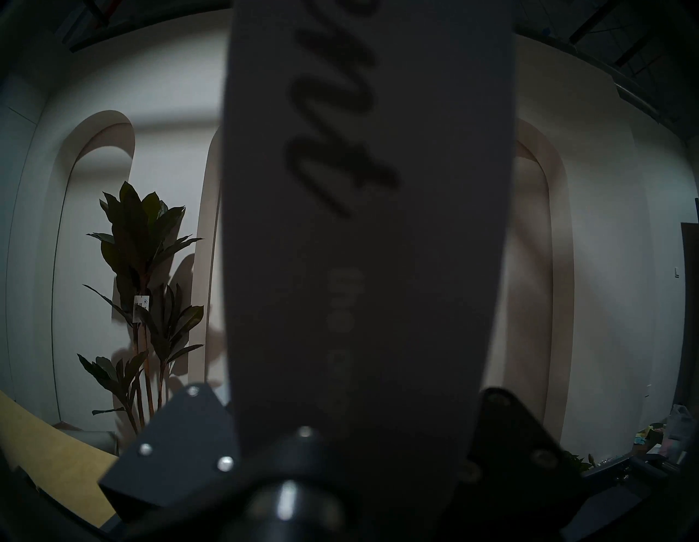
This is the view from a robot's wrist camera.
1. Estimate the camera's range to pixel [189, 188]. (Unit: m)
I'd say 1.332 metres.
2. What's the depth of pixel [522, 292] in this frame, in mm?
Roughly 1525 millimetres from the viewpoint.
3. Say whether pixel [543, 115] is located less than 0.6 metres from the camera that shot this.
nope
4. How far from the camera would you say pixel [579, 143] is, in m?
Close to 1.409 metres.
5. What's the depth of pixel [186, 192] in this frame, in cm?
Its depth is about 133.0 centimetres.
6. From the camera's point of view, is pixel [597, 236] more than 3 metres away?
nope
